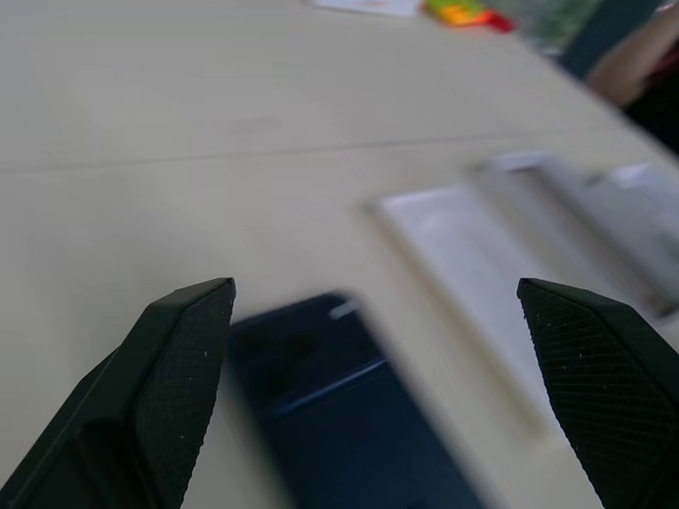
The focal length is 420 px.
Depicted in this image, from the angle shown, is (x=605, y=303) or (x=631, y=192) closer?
(x=605, y=303)

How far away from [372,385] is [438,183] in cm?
17.0

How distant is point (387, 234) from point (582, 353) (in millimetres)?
172

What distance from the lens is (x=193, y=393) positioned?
76 mm

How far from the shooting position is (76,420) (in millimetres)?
57

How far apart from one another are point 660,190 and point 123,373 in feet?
1.695

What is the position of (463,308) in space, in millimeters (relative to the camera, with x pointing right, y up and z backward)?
(67, -28, -229)

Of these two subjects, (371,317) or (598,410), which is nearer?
(598,410)

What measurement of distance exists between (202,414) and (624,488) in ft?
0.242

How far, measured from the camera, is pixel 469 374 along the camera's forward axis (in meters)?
0.202

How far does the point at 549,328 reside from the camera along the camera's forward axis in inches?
3.55

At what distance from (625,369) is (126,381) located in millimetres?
77

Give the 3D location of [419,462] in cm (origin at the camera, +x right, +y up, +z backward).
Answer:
(3.1, -8.1, -16.3)

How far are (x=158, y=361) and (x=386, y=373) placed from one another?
0.436 ft

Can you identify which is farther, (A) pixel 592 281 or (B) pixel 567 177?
(B) pixel 567 177

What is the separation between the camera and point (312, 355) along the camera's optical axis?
177 mm

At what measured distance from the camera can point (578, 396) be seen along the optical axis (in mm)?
78

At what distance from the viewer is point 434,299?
0.226 metres

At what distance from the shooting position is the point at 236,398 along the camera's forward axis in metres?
0.160

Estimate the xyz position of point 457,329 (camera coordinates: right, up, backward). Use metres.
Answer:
(0.061, -0.038, -0.218)

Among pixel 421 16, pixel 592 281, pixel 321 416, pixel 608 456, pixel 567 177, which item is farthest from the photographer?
pixel 421 16

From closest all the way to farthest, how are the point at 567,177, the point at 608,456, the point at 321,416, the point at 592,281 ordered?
the point at 608,456 < the point at 321,416 < the point at 592,281 < the point at 567,177

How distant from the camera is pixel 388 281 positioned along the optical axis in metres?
0.223
